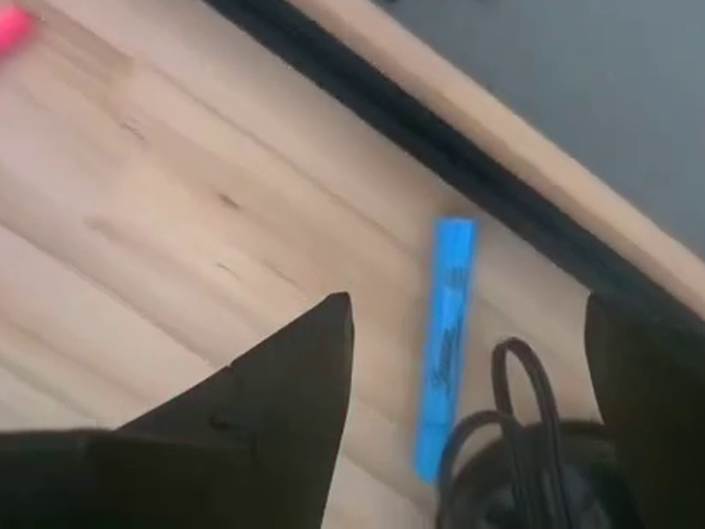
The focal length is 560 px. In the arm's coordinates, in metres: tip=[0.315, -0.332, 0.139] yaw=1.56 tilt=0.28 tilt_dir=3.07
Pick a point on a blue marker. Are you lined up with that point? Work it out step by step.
Blue marker: pixel (453, 248)
Where the gripper would land: (439, 240)
Gap right in the image ≈ 0.006 m
Gap up in the image ≈ -0.003 m
Image right, in the arm's axes = (cos(yaw), sin(yaw)) = (cos(1.56), sin(1.56)) = (0.011, 1.000)
Image up, in the arm's axes = (-sin(yaw), cos(yaw)) = (-1.000, 0.011)
Move = gap right × image right + gap up × image up = 0.006 × (0.011, 1.000) + (-0.003) × (-1.000, 0.011) = (0.003, 0.006) m
New position = tip + move = (0.315, -0.332) + (0.003, 0.006) = (0.318, -0.326) m
Length of the move = √(0.003² + 0.006²) = 0.007 m
Lined up (within 0.02 m)? 0.007 < 0.02, so yes
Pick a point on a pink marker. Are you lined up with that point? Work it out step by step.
Pink marker: pixel (4, 30)
Where the gripper would land: (439, 240)
Gap right in the image ≈ -0.183 m
Gap up in the image ≈ 0.088 m
Image right, in the arm's axes = (cos(yaw), sin(yaw)) = (cos(1.56), sin(1.56)) = (0.011, 1.000)
Image up, in the arm's axes = (-sin(yaw), cos(yaw)) = (-1.000, 0.011)
Move = gap right × image right + gap up × image up = -0.183 × (0.011, 1.000) + 0.088 × (-1.000, 0.011) = (-0.090, -0.182) m
New position = tip + move = (0.315, -0.332) + (-0.090, -0.182) = (0.225, -0.514) m
Length of the move = √((-0.090)² + (-0.182)²) = 0.203 m
Lined up (within 0.02 m)? 0.203 ≥ 0.02, so no
